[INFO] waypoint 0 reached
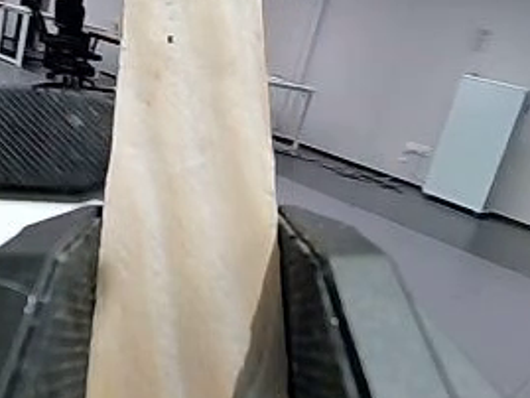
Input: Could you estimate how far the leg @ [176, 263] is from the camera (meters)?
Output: 0.089
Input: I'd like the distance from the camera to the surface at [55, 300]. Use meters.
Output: 0.069
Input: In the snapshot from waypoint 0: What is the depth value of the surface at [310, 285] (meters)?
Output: 0.078
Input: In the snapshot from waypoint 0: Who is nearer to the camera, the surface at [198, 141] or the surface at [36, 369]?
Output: surface at [36, 369]
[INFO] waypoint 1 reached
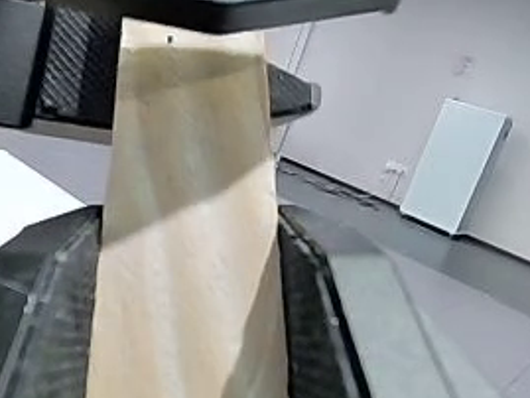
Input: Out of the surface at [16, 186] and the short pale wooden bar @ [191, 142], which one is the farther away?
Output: surface at [16, 186]
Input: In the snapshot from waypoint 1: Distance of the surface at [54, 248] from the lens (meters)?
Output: 0.075
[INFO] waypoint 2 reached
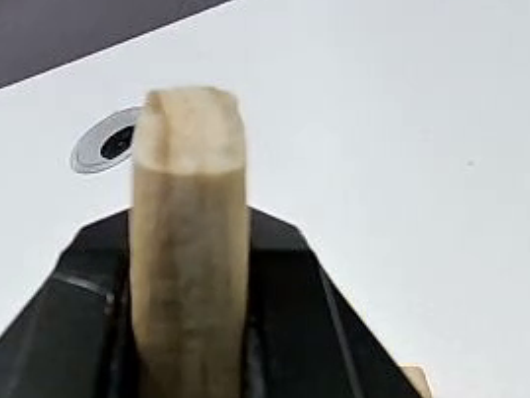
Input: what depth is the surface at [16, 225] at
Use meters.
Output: 0.326
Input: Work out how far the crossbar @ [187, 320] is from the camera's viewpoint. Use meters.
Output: 0.065
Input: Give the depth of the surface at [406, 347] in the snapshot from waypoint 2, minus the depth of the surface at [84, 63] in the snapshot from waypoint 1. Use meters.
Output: 0.042
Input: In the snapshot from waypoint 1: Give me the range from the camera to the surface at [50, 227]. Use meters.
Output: 0.085
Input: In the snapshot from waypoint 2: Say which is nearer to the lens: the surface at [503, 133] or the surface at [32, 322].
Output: surface at [32, 322]
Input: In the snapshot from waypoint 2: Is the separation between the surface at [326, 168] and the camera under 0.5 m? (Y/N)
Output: Y
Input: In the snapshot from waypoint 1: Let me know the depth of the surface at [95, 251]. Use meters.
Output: 0.088
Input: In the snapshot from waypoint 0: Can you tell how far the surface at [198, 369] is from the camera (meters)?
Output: 0.085
